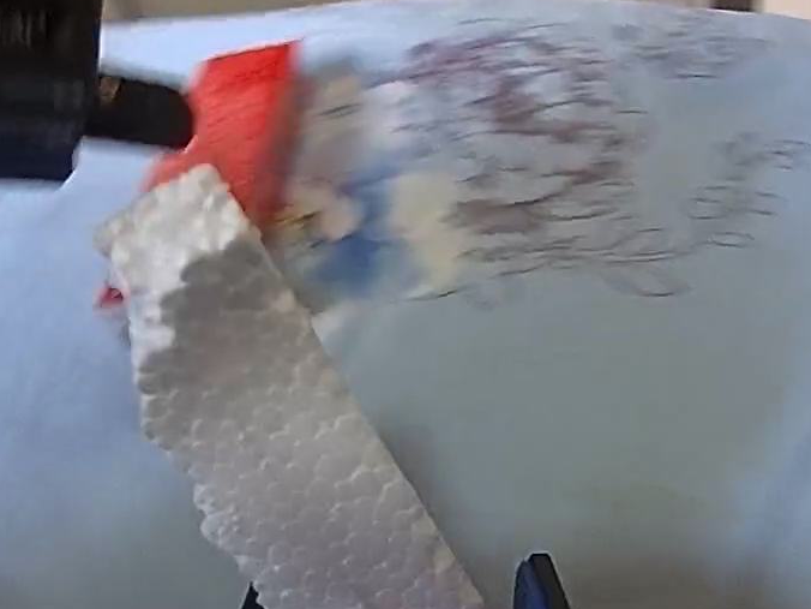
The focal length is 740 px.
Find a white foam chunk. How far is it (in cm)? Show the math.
Pixel: (302, 494)
Opposite edges: (210, 539), (380, 439)
Apparent size = sqrt((380 - 210)^2 + (539 - 439)^2) = 197 px
Physical size: about 3.1 cm
Distance from the camera = focal length * physical size / apparent size = 740 * 3.1 / 197 = 11.6 cm
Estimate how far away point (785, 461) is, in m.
0.155
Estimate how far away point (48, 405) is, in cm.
20.9
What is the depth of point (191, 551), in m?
0.171
